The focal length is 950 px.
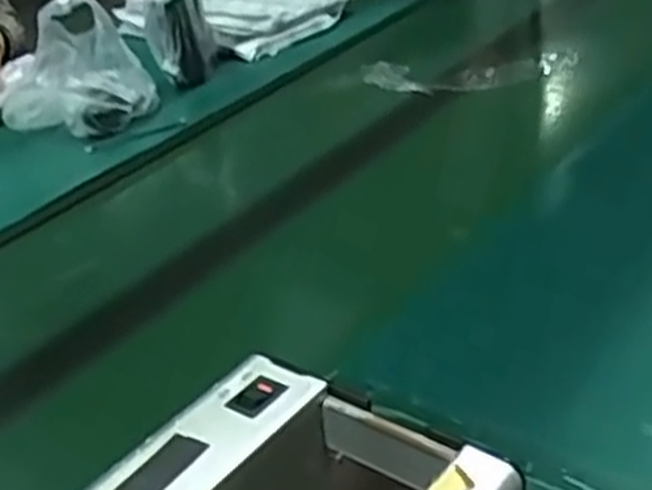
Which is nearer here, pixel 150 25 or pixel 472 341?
pixel 150 25

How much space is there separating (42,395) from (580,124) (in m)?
0.60

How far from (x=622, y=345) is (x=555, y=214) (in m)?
0.20

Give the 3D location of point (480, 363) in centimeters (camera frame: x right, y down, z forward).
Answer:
(19.8, 15.2, 120.2)

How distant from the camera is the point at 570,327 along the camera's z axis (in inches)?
45.70

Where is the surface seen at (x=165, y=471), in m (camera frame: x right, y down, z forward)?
(-0.056, 0.078, 0.329)

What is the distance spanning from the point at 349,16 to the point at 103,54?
1.108 ft

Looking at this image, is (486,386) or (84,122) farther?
(486,386)

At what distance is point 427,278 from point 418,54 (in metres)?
0.29

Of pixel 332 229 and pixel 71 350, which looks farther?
pixel 332 229

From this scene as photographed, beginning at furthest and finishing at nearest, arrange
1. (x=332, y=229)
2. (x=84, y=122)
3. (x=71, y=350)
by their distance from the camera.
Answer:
(x=332, y=229) > (x=84, y=122) > (x=71, y=350)

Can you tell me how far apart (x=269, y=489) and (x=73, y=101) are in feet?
2.42

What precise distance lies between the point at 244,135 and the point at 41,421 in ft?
1.65

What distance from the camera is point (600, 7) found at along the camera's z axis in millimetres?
1708

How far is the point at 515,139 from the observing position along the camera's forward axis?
3.392ft

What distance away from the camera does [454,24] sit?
1.40 metres

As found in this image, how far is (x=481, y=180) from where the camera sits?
107.4 centimetres

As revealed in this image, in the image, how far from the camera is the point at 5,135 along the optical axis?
1.03 metres

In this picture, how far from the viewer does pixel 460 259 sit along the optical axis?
1.14 metres

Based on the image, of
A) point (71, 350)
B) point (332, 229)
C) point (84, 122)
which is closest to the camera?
point (71, 350)

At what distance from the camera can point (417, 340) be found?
1.22 metres

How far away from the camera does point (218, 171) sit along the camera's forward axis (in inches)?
46.43

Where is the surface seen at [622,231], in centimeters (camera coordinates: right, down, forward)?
(33.5, -1.5, 105.9)
